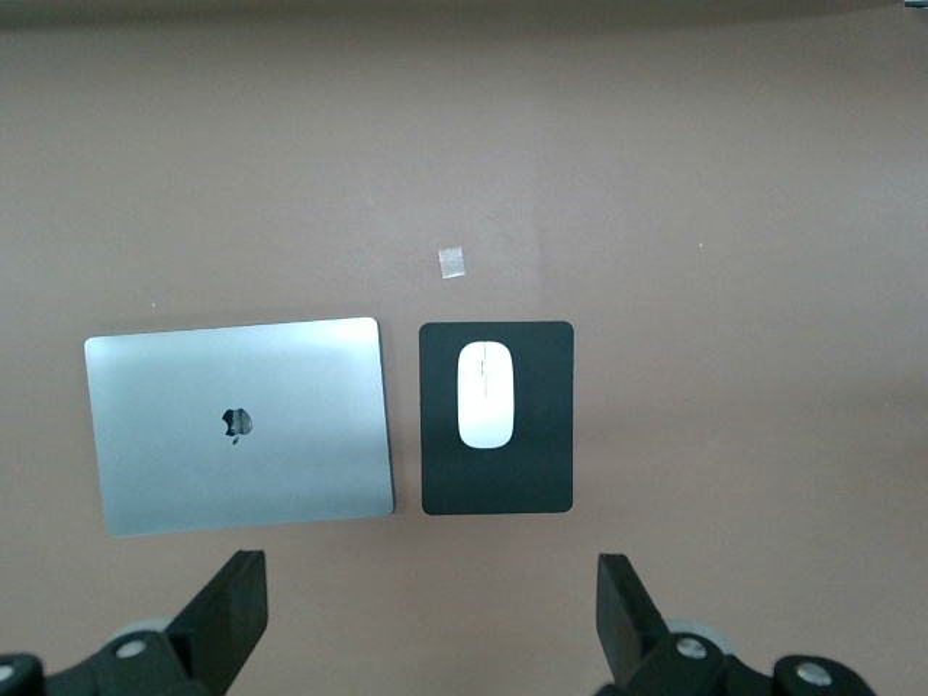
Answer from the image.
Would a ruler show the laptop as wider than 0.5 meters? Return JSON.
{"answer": false}
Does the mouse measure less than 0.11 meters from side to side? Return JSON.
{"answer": true}
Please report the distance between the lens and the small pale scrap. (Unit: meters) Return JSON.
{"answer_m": 0.590}
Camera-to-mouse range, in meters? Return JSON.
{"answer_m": 0.598}
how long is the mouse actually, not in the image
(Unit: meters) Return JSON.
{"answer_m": 0.115}
